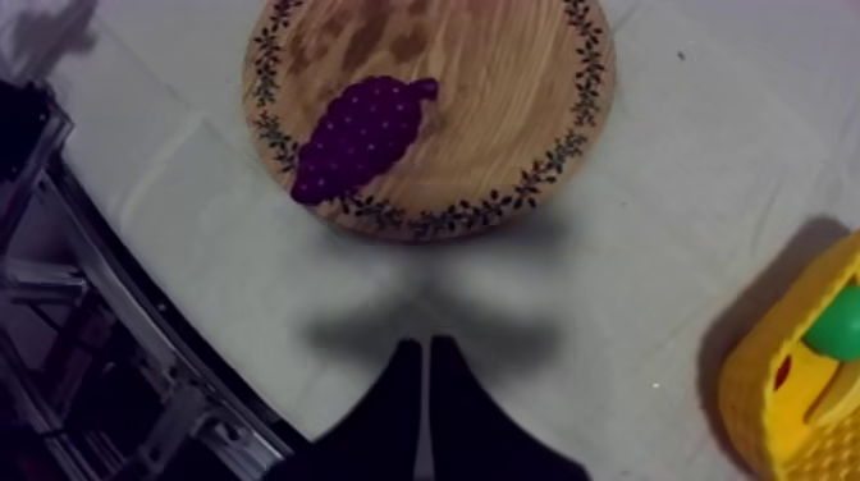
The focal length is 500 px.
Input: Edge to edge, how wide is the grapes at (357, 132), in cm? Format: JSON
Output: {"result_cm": 6.2}
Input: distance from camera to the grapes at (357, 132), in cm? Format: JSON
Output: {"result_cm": 33.3}
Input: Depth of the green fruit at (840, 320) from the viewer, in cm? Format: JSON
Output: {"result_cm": 29.2}
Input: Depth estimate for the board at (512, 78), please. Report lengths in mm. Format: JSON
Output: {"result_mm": 373}
